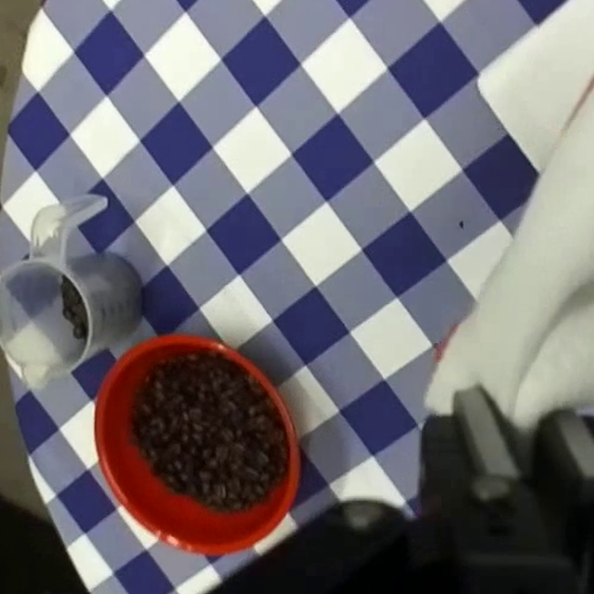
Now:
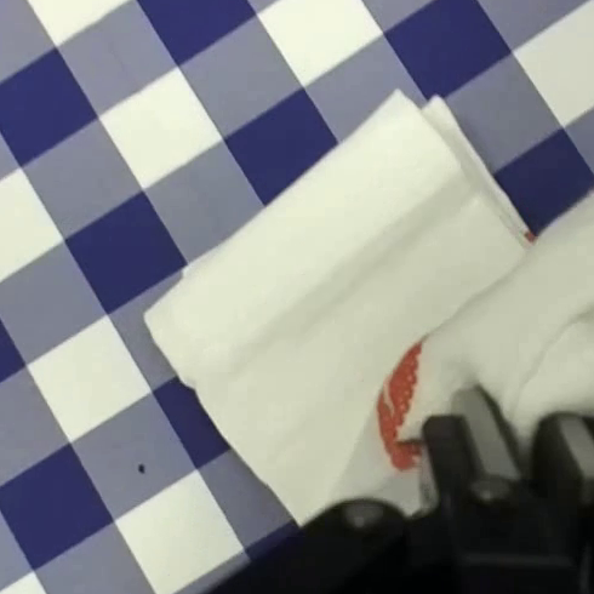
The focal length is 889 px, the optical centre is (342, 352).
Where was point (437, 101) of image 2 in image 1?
out of view
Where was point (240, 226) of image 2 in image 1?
[514, 38]
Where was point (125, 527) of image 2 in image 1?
[454, 264]
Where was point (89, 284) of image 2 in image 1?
[409, 98]
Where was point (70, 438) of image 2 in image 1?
[411, 208]
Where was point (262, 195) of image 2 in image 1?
[529, 12]
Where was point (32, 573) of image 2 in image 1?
[396, 299]
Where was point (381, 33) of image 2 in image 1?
out of view
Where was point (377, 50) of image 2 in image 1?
out of view
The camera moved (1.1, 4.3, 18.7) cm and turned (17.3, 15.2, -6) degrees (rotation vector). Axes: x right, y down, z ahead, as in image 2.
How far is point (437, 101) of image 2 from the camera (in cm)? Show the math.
Same point in image 1: out of view, so can't triangulate
Depth ≈ 39.7 cm
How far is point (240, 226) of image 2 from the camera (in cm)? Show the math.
Same point in image 1: (514, 38)
Lens distortion: small
Without the rotation = (514, 38) rotated by (-17.3, -15.2, 6) degrees = (288, 328)
Shift in y = 328 − 226 = 102 px
Pixels from centre = 328 − 352 = -24 px
Depth = (focal length × move down − pixels from centre × move ahead) ÷ shift = (889 × 4.3 − (-24) × 18.7) ÷ 102 = (3822.7 − (-448.8)) ÷ 102 = 4271.5 ÷ 102 = 41.9 cm
